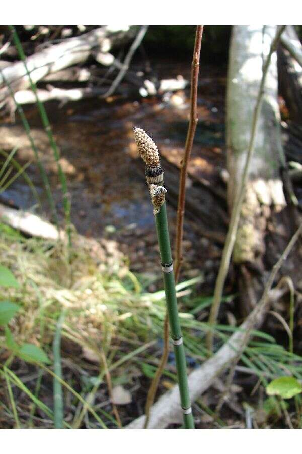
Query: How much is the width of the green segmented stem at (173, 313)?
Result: 0.3 inches
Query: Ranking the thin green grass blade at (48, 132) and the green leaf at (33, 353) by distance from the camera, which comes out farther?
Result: the thin green grass blade
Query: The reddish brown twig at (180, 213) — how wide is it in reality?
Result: 0.2 inches
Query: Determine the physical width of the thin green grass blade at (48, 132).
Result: 0.3 inches
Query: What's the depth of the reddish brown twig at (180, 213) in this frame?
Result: 25.8 inches
